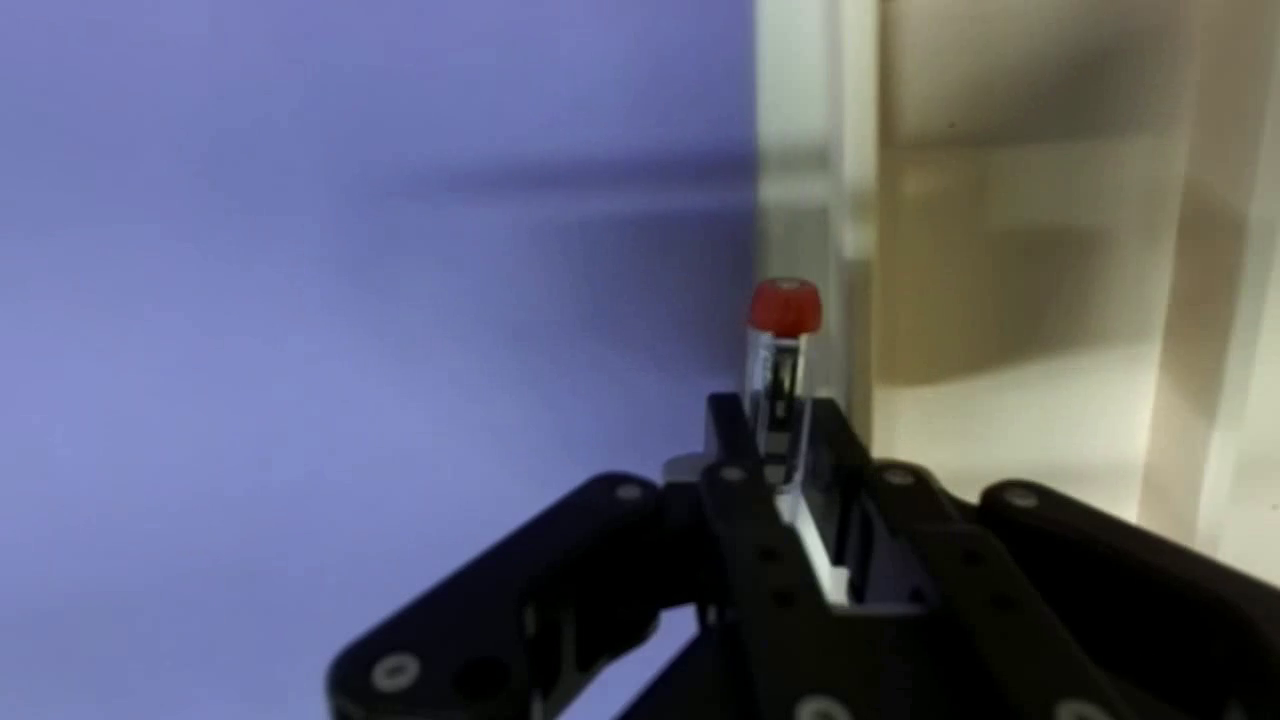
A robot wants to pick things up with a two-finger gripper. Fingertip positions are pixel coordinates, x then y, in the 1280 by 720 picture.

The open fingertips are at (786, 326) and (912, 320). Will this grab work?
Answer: No

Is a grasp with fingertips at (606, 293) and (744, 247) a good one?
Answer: No

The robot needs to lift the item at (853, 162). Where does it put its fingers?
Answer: [[787, 216], [916, 207]]

